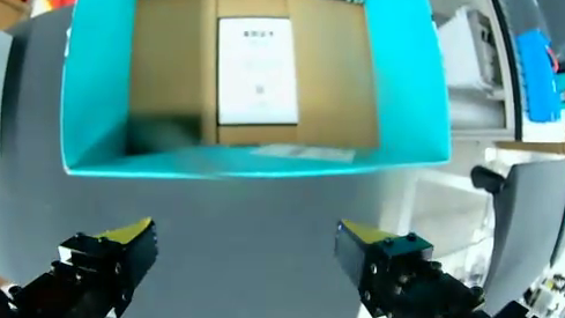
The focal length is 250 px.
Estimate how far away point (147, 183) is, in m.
0.348
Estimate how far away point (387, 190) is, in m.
0.355
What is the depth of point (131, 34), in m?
0.336
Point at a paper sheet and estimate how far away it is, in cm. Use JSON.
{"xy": [258, 72], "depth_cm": 34.7}
